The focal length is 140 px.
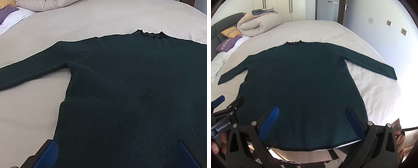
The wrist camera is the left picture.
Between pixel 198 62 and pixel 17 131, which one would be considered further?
pixel 198 62

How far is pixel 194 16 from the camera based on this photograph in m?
0.793

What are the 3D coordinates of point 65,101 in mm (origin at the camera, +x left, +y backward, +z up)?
(75, -272, -33)

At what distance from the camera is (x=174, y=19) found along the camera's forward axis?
694 millimetres

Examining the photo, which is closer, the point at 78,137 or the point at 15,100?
the point at 78,137

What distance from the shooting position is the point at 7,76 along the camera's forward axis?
372mm

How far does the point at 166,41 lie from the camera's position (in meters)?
0.447

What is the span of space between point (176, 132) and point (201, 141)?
0.051 m

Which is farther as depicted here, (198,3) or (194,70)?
(198,3)

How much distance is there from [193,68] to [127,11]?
59.9 cm

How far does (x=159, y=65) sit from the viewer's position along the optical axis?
343 millimetres

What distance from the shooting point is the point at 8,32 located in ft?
2.501

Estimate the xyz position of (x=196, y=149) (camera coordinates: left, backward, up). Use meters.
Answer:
(-0.153, -0.181, -0.105)

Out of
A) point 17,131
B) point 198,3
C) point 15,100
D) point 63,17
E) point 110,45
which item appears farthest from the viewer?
point 198,3

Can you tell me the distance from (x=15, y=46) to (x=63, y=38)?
0.252 m

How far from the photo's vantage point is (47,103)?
0.938 feet

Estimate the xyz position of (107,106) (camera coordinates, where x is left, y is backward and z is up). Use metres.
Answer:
(-0.007, -0.257, -0.041)

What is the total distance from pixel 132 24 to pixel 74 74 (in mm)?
418

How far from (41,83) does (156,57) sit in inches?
12.15

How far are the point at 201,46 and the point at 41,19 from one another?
2.987 ft

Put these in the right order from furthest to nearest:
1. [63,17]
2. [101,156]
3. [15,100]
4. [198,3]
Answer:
[198,3], [63,17], [15,100], [101,156]

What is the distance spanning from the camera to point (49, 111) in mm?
269

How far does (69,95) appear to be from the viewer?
0.285 metres
